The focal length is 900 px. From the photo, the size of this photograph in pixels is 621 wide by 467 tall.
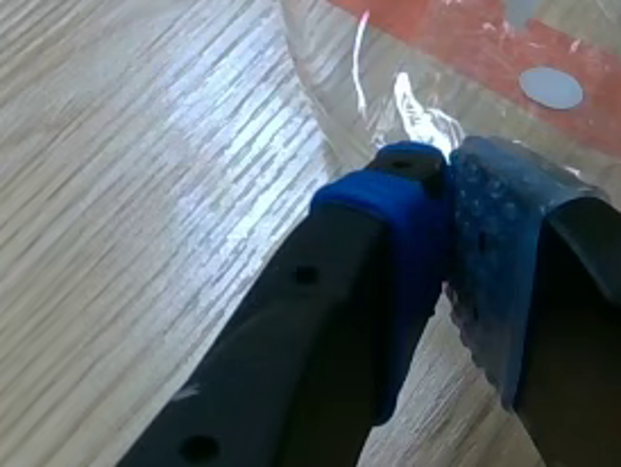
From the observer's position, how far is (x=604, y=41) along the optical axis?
0.170m

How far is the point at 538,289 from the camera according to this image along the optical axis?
12.7cm

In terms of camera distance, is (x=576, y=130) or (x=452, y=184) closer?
(x=452, y=184)

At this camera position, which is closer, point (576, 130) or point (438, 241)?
point (438, 241)

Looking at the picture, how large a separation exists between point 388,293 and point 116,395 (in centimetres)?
5.3

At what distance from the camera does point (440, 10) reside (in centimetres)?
19.3

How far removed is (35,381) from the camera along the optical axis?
0.158 meters

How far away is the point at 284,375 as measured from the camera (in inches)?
3.74

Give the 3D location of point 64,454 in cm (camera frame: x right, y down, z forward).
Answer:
(-3.9, 3.5, 15.2)

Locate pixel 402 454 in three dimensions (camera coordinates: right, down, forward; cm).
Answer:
(1.5, 3.4, 14.2)

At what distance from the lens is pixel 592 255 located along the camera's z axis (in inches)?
4.45

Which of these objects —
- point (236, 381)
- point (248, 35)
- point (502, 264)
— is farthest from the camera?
point (248, 35)

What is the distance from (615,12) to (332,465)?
0.112m

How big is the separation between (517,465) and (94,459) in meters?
0.067

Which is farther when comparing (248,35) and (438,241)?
(248,35)

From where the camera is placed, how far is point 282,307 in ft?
0.349

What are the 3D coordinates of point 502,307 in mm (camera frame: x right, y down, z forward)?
(29, 11, 137)

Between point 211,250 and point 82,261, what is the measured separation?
2.4 centimetres

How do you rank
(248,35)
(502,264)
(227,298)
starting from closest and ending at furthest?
1. (502,264)
2. (227,298)
3. (248,35)

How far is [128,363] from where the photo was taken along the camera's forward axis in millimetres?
157

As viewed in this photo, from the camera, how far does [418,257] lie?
0.139m

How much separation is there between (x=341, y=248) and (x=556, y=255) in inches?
1.15
